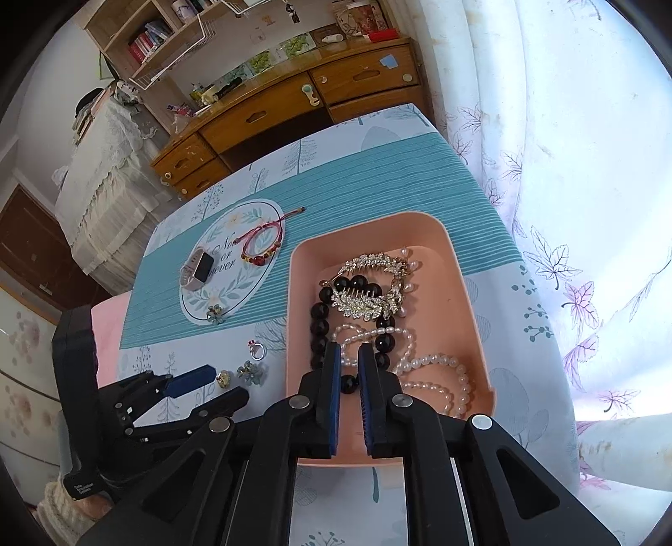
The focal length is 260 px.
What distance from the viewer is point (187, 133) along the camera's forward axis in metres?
0.759

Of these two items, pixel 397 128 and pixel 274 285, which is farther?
pixel 397 128

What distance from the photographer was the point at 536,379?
0.477 ft

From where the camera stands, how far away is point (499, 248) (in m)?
0.202

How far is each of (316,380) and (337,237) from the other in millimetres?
149

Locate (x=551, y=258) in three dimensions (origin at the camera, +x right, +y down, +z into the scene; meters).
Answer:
(0.292, -0.043, 0.281)

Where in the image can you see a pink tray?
(466,312)

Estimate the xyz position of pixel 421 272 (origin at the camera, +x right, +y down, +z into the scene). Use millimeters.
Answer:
(65, -14, 217)

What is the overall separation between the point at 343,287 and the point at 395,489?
6.81 inches

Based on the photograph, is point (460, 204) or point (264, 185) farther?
point (264, 185)

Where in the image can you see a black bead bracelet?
[319,328]

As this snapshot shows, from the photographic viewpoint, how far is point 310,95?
69.5 centimetres

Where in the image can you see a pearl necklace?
(462, 379)

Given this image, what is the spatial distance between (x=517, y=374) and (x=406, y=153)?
28.9 cm

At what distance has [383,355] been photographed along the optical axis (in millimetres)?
186

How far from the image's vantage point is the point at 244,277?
0.300 m

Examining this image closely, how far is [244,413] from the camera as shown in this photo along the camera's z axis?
0.217m

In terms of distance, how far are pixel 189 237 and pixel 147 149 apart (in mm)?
1071

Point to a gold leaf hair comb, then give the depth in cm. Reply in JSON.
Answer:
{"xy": [370, 286], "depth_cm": 21.2}

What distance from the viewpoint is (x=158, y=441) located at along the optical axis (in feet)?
0.357

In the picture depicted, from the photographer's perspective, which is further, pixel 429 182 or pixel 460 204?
pixel 429 182
